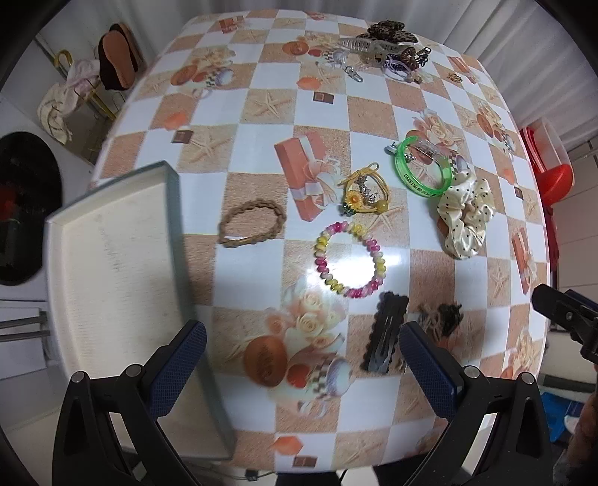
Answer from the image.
Operator: Find the distance between the spot at pixel x=262, y=298 and the camera. Round it. Use a full sentence.
Robot: The spot at pixel x=262, y=298 is at a depth of 20cm.
Operator: Find the distance between the spot at pixel x=307, y=386 and the camera. Round it. Use a full sentence.
Robot: The spot at pixel x=307, y=386 is at a depth of 20cm.
Operator: Find the distance between the spot at pixel x=230, y=345 and the camera. Round it. Use a full sentence.
Robot: The spot at pixel x=230, y=345 is at a depth of 20cm.
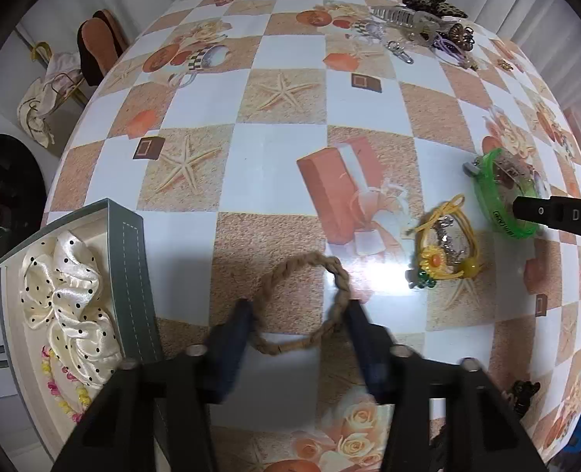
Operator: Find the distance between the spot at pixel x=259, y=68 and the camera. Round it. Use a full sentence.
Robot: The spot at pixel x=259, y=68 is at a depth of 17cm.
Operator: Find the distance between the spot at pixel x=384, y=278 and the camera. Round it. Use a full sentence.
Robot: The spot at pixel x=384, y=278 is at a depth of 13cm.
Operator: Find the distance between the spot at pixel x=451, y=379 and the camera. Round it. Use a full sentence.
Robot: The spot at pixel x=451, y=379 is at a depth of 6cm.
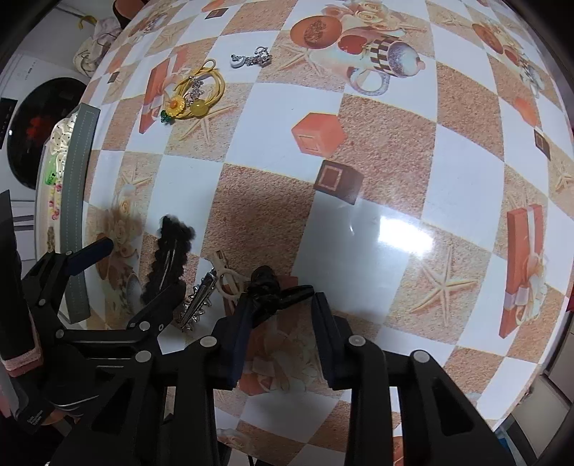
Operator: Find the distance between the spot at pixel x=256, y=332 and the camera. Round it. Use a full sentence.
Robot: The spot at pixel x=256, y=332 is at a depth of 14cm.
Operator: Find the distance between the spot at pixel x=114, y=228 and the camera. Round it. Use a full sentence.
Robot: The spot at pixel x=114, y=228 is at a depth of 17cm.
Operator: Find the distance between the spot at pixel x=467, y=222 and the camera. Round it. Use a full sentence.
Robot: The spot at pixel x=467, y=222 is at a depth of 10cm.
